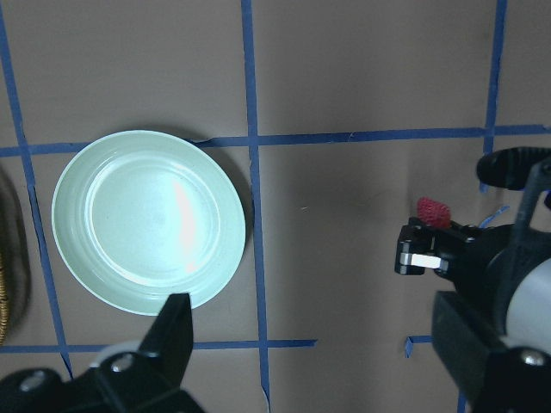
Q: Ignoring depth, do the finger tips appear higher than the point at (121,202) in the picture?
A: Nope
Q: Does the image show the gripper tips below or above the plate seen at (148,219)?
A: Below
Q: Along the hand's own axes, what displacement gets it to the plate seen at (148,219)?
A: 6.3 in left, 1.3 in down, 10.3 in forward
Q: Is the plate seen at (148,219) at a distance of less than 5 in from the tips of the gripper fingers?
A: Nope
